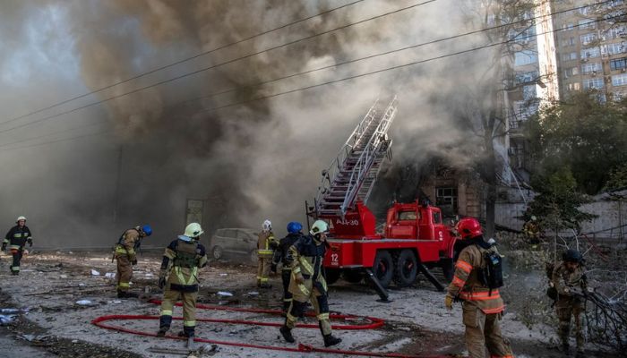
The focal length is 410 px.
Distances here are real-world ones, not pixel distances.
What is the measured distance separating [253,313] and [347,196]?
3267mm

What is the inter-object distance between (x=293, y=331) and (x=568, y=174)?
41.7 feet

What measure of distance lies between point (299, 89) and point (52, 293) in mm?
7689

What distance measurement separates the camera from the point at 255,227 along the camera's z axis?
55.3 feet

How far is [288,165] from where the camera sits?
548 inches

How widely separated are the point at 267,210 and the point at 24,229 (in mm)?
8085

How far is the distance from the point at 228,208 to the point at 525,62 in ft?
91.5

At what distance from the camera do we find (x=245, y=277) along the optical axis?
10.3 metres

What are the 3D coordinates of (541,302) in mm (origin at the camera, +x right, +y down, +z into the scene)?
(2733, 1476, 4934)

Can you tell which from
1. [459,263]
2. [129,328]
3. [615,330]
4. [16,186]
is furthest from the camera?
[16,186]

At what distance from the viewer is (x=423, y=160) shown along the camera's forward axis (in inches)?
605

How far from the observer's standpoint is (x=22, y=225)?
9.78m

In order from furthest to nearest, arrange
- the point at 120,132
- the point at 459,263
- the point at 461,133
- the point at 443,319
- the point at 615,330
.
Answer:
the point at 120,132 > the point at 461,133 > the point at 443,319 > the point at 615,330 > the point at 459,263

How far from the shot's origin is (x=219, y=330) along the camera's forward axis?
5.09m

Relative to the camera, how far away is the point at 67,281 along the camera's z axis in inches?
349

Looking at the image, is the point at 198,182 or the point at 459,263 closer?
the point at 459,263

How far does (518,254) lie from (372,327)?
13.0ft

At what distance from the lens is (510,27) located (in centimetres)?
1292

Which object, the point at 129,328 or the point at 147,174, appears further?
the point at 147,174

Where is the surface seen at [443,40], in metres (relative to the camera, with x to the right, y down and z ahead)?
(3.42, -3.63, 10.80)

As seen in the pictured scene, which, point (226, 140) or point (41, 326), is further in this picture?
point (226, 140)

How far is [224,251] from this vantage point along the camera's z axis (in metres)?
13.8

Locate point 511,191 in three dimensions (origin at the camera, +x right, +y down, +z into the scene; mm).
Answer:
(9023, 591, 18719)
